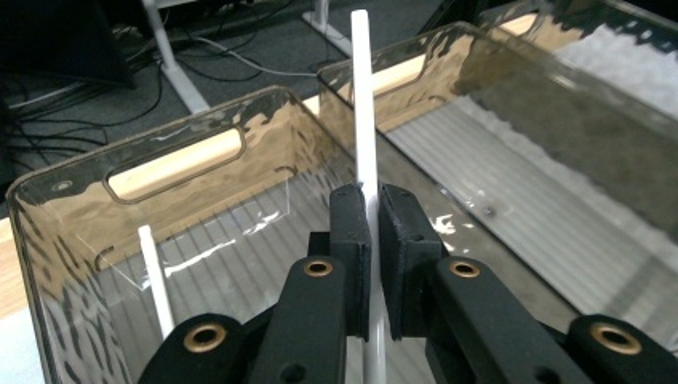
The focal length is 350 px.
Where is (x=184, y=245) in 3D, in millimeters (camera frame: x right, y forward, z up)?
(-104, 232, -36)

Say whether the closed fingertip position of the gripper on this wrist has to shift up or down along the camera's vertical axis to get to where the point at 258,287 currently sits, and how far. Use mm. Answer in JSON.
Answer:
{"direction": "down", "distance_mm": 52}

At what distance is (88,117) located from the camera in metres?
1.24

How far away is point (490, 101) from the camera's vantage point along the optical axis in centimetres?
31.2

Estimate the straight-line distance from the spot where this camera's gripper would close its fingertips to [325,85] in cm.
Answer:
14.3

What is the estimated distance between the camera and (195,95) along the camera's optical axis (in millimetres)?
1343

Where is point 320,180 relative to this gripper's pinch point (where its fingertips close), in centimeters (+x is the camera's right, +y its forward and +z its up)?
(-2.3, 13.2, 1.6)

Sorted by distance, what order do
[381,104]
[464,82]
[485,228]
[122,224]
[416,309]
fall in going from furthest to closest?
[464,82] > [381,104] > [122,224] > [485,228] > [416,309]

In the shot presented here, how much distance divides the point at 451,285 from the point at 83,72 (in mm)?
1514

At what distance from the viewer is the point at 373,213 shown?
11.2 centimetres

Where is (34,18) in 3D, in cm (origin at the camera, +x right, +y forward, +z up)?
(-92.5, 104.9, 52.8)

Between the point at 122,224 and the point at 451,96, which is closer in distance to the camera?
the point at 122,224

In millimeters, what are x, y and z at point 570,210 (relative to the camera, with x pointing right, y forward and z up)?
(182, 271, -14)

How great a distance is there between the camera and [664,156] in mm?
222

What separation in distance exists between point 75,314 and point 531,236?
0.28 meters

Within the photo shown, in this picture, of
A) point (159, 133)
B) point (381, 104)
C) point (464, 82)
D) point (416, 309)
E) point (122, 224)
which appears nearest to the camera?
point (416, 309)

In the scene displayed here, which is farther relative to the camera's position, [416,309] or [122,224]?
[122,224]

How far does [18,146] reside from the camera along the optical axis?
3.756ft

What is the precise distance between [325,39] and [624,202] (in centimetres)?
161.9

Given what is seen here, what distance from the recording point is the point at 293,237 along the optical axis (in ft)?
0.79

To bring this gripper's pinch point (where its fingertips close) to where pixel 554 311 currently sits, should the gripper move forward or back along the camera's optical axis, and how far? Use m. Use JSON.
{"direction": "forward", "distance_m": 0.039}

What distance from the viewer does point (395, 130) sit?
12.43 inches

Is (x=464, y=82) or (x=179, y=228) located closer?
(x=179, y=228)

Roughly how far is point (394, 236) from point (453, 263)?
0.052ft

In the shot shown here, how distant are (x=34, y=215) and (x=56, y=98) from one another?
4.855ft

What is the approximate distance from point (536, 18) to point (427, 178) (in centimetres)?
31.7

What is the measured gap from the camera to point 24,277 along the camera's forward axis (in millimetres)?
137
